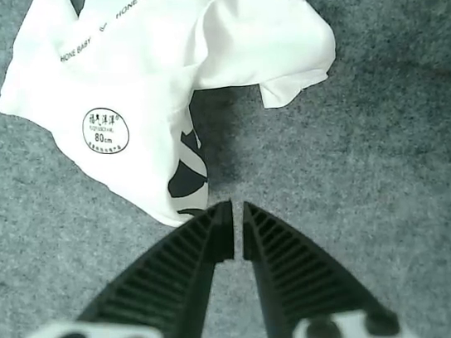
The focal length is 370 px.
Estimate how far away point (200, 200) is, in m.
0.201
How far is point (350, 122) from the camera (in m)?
0.227
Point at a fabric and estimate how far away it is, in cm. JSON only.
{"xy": [173, 23], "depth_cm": 16.8}
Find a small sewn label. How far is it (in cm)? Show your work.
Pixel: (104, 130)
Edges: (106, 108), (106, 153)
Size in pixels = 153 - 108 = 45 px
True size ≈ 2.1 cm
Depth = focal length × true size / size in pixels = 370 × 2.1 / 45 = 17.3 cm
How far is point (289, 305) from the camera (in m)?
0.080
